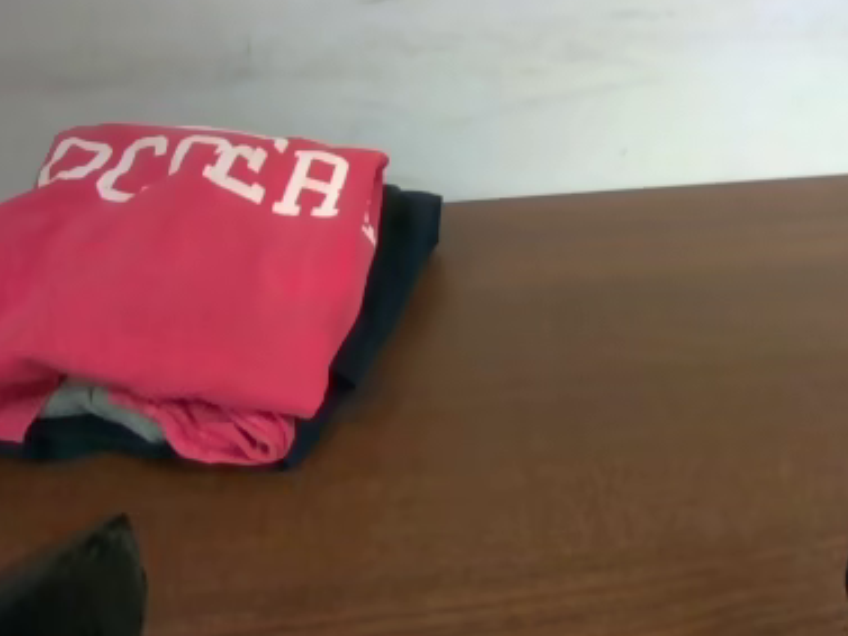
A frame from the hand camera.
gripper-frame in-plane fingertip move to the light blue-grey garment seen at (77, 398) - Left 19.8 centimetres, down 12.5 centimetres
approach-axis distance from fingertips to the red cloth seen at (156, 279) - 24.4 centimetres
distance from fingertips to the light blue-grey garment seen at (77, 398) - 31.6 centimetres
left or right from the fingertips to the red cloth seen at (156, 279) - Left
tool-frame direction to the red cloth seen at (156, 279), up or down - Down
